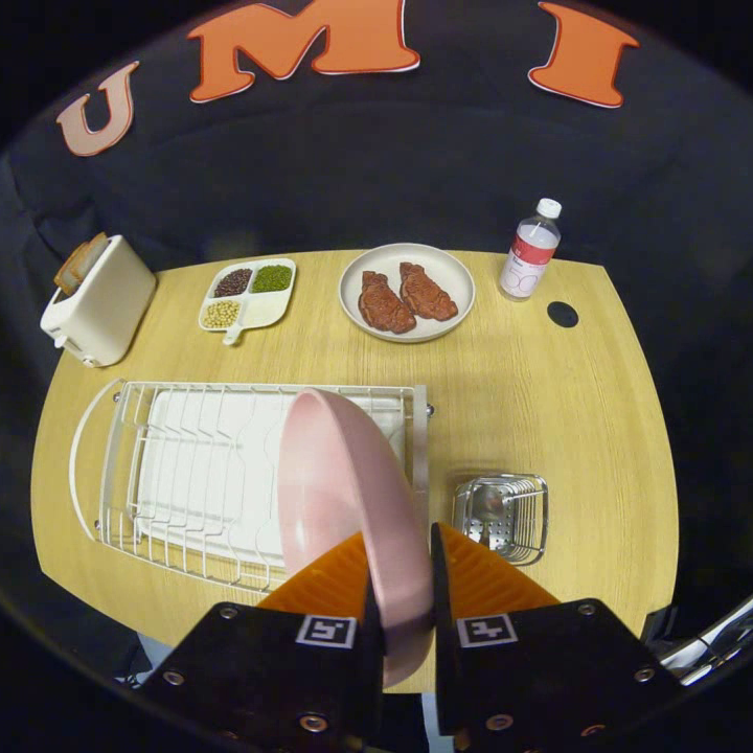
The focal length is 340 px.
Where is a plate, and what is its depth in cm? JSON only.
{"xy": [380, 259], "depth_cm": 51.2}
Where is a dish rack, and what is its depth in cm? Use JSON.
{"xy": [189, 519], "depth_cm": 33.2}
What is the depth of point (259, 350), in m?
0.446
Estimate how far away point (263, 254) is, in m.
0.616
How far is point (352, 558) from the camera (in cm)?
10.7
